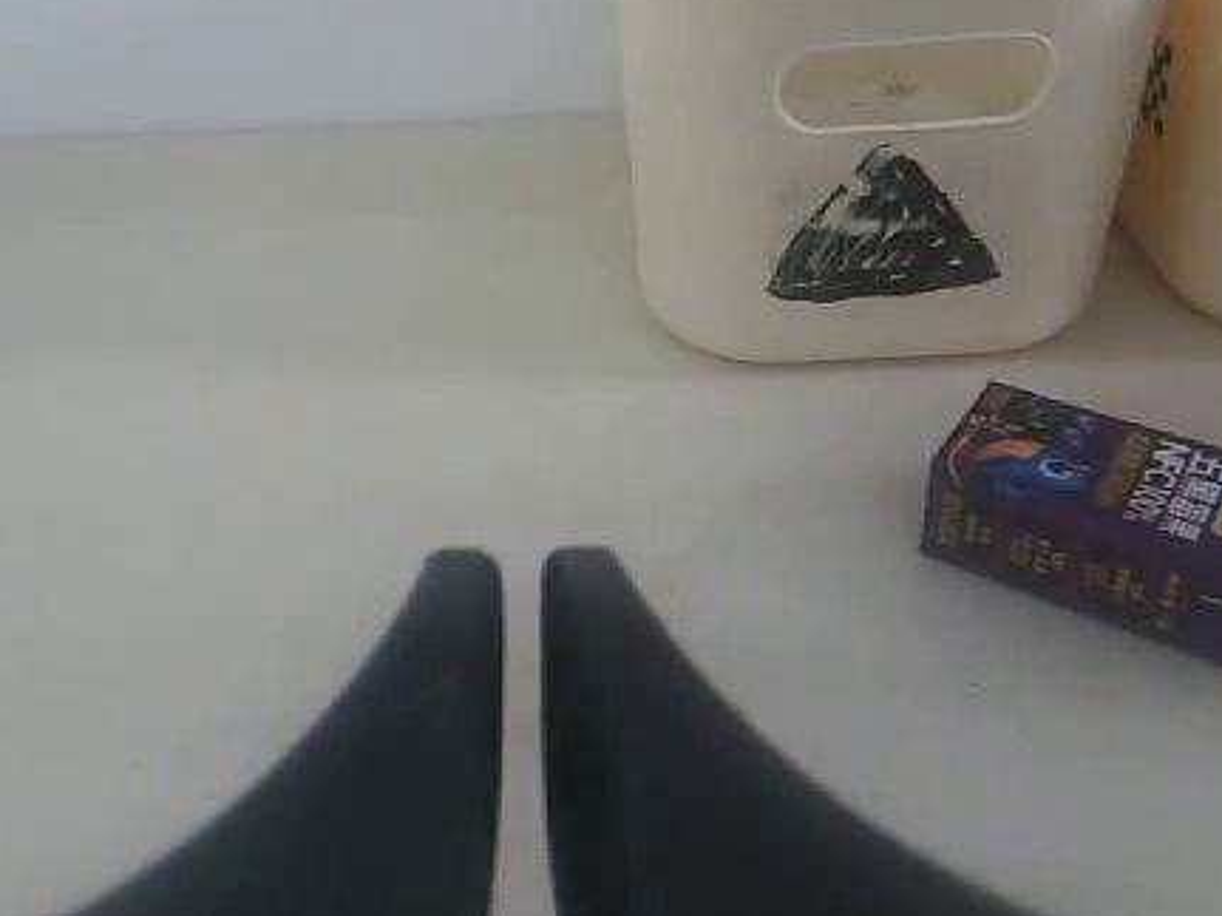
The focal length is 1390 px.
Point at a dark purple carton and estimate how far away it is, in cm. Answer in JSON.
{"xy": [1161, 531], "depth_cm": 35.7}
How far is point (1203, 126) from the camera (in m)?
0.471
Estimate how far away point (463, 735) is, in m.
0.084
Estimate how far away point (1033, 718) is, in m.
0.350
